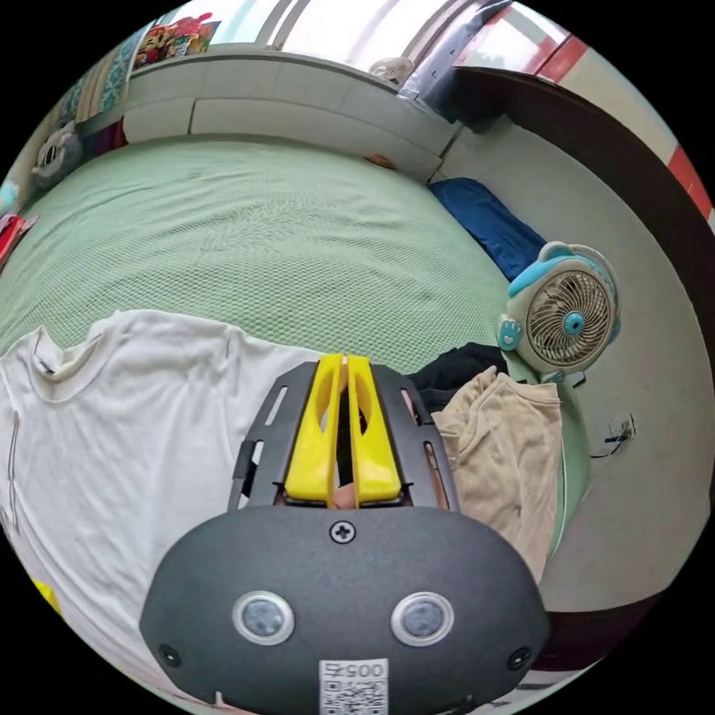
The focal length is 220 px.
sensor-to-point at 457,250 distance (centimeters): 65.3
sensor-to-point at 215,276 distance (centimeters): 26.5
sensor-to-point at 310,529 distance (centimeters): 4.3
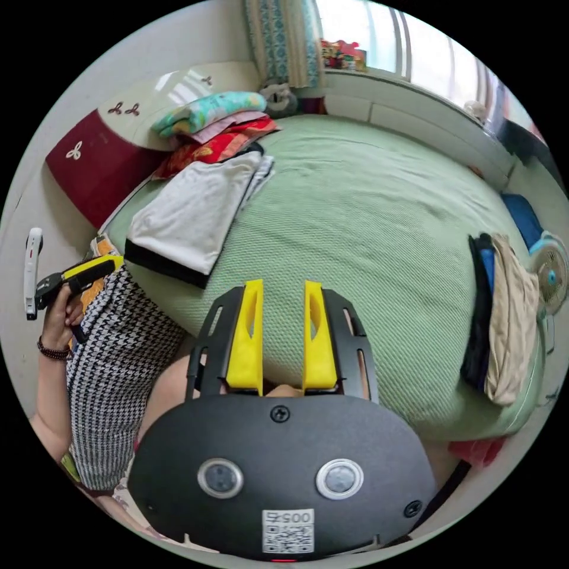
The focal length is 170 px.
sensor-to-point at 233,260 distance (centimeters): 34.1
sensor-to-point at 413,209 distance (centimeters): 34.9
sensor-to-point at 404,200 distance (centimeters): 36.5
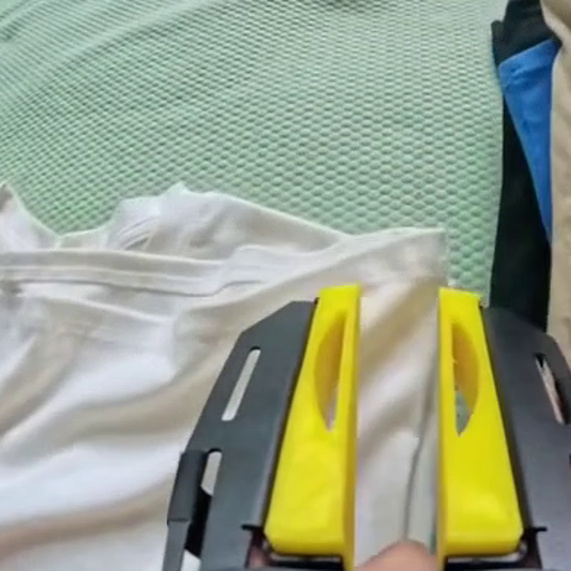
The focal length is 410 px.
sensor-to-point at 448,25 distance (centimeters): 30.2
sensor-to-point at 530,101 distance (centimeters): 18.1
sensor-to-point at 316,97 distance (centimeters): 29.3
